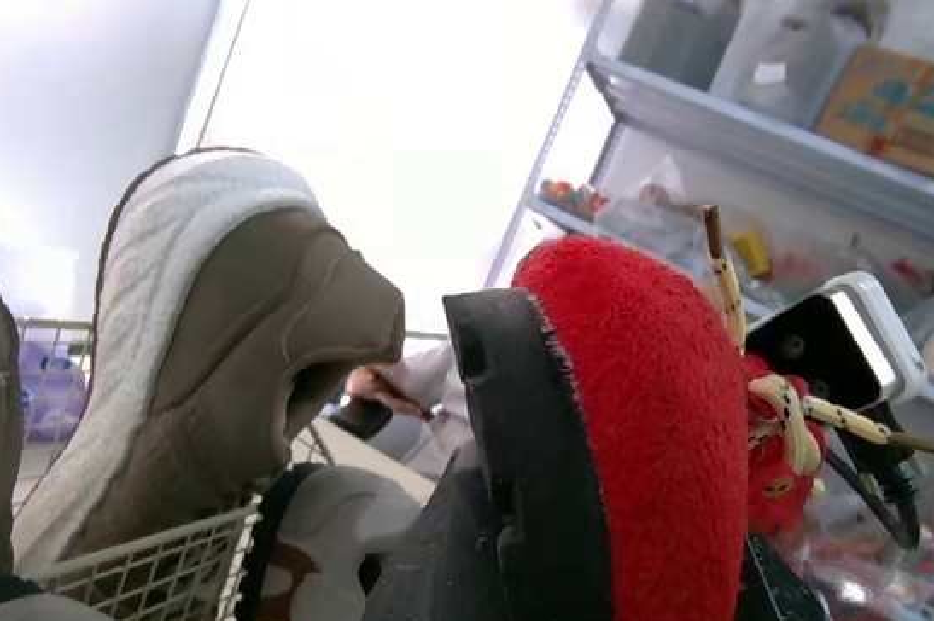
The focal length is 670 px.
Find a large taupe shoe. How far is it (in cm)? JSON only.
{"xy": [238, 306], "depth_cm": 24.5}
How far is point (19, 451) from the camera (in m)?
0.17
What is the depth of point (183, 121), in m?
1.00
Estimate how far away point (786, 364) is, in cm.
24.9
